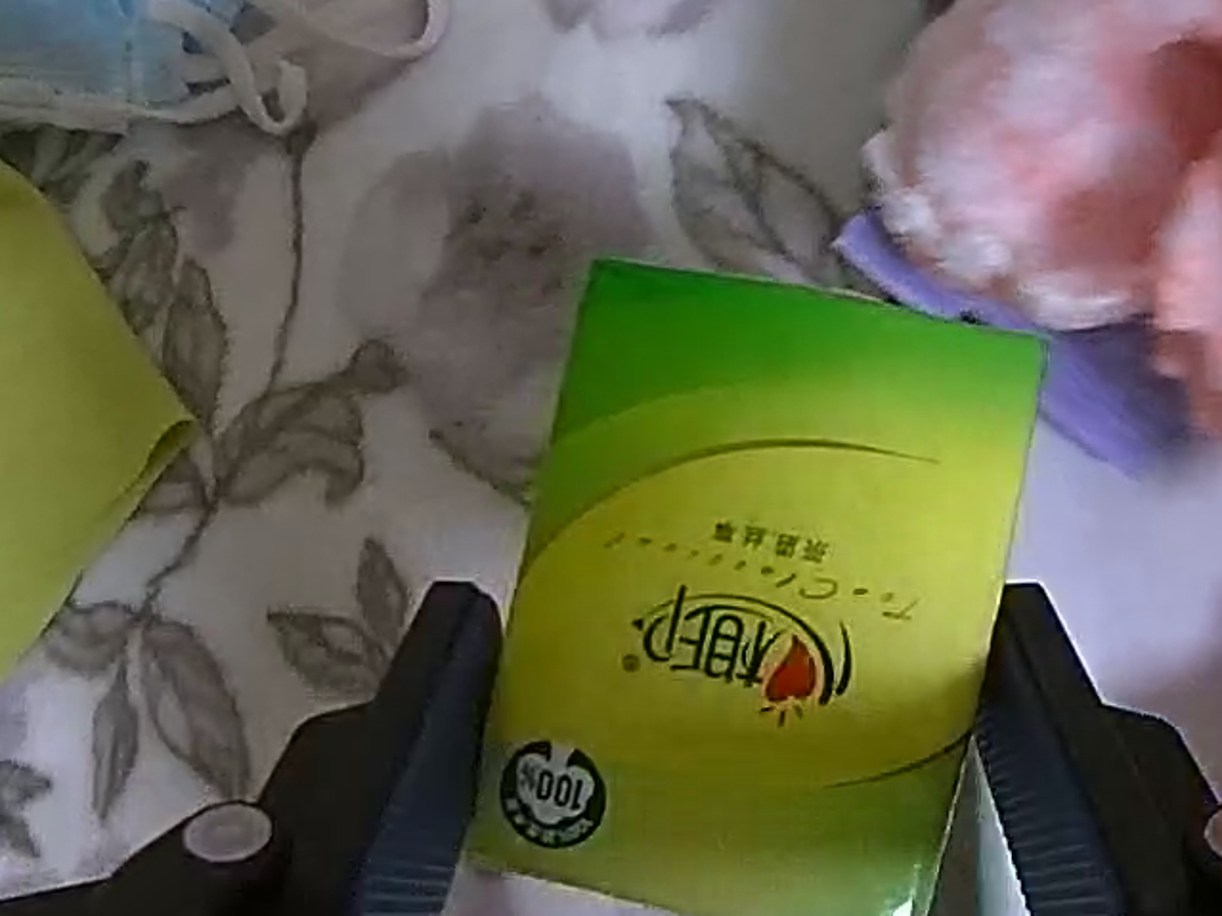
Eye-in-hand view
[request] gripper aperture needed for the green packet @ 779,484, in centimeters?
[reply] Roughly 4.4 cm.
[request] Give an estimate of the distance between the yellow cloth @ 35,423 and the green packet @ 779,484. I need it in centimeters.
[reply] Roughly 19.2 cm.
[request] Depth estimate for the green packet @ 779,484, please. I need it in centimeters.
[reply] Roughly 10.7 cm.
